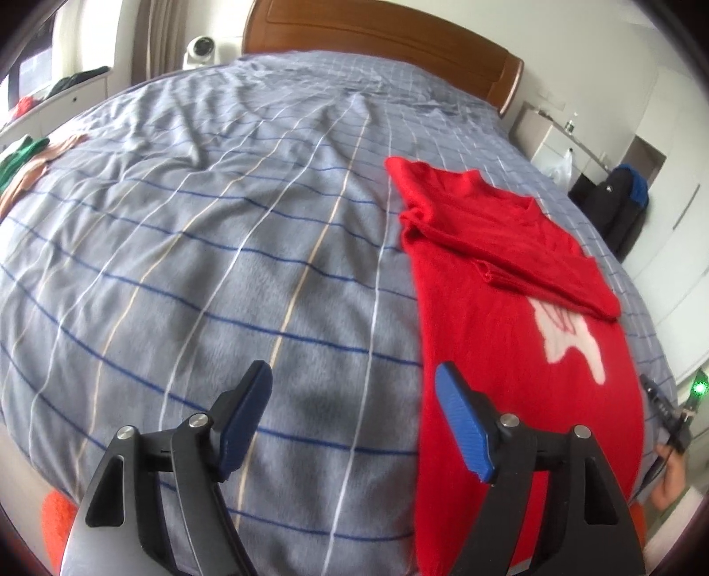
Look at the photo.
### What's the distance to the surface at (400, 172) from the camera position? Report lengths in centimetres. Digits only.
27.8

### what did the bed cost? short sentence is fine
I can't tell the bed's price from a photo.

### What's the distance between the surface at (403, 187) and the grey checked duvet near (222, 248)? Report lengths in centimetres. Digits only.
18.7

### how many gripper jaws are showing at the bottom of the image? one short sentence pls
Two gripper jaws are showing.

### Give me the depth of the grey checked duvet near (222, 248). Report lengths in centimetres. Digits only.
17.1

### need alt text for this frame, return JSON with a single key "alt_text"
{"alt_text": "Wide-angle view over a gripper's two jaws of a bed with grey checked bedding and a partly folded red garment on its right side."}

